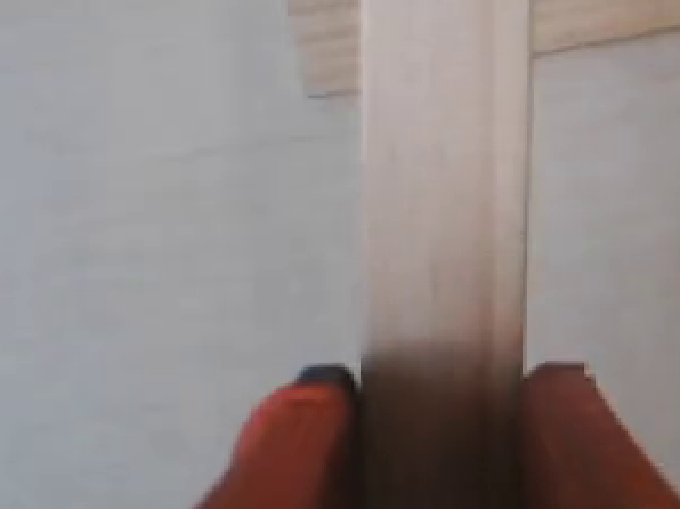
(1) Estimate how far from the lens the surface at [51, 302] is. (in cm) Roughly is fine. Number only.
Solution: 20
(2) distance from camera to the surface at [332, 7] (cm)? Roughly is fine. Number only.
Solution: 19
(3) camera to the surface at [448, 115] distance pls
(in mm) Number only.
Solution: 102
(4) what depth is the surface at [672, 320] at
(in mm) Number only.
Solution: 191
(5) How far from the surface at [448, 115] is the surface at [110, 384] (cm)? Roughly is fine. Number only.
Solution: 11
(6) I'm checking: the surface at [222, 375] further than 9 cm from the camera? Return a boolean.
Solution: true
